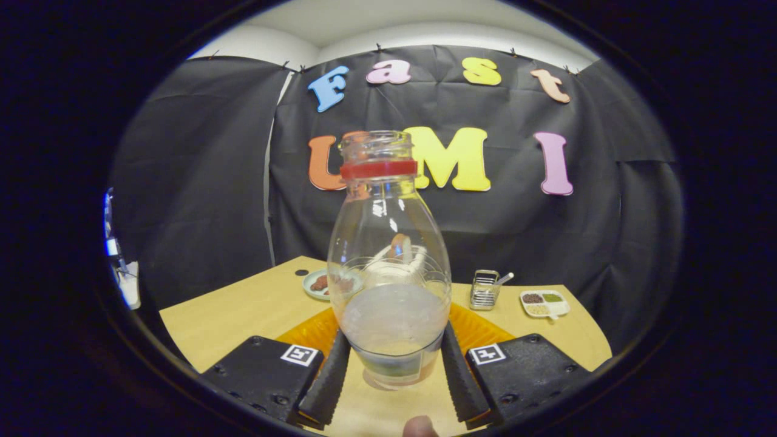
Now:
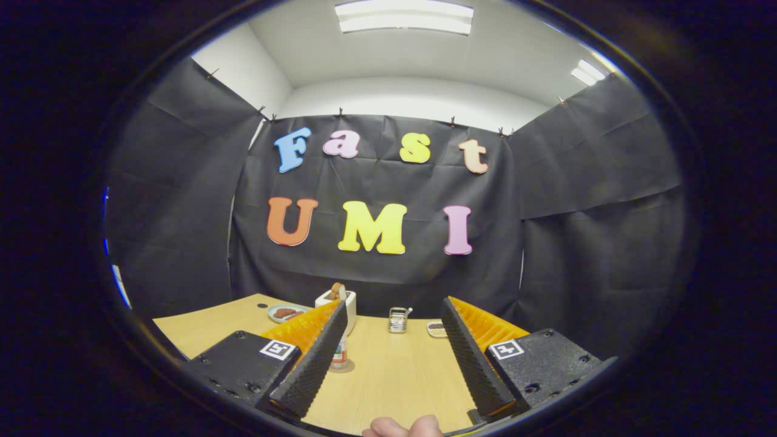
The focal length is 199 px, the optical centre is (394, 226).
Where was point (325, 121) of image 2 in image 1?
[362, 57]
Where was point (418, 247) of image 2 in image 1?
[507, 182]
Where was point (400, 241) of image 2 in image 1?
[483, 174]
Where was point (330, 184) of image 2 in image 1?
[382, 112]
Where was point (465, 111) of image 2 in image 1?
[521, 49]
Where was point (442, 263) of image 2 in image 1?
[536, 207]
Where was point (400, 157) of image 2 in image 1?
[466, 79]
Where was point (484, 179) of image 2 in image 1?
[569, 110]
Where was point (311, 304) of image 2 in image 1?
[363, 268]
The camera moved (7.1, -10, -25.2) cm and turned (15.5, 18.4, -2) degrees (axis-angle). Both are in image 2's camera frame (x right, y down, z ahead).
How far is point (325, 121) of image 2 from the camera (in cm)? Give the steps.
Same point in image 1: (362, 57)
Lens distortion: too large to triangulate
Estimated depth ≈ 123.3 cm
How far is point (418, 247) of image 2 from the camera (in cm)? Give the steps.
Same point in image 1: (507, 182)
Lens distortion: too large to triangulate
Estimated depth ≈ 98.6 cm
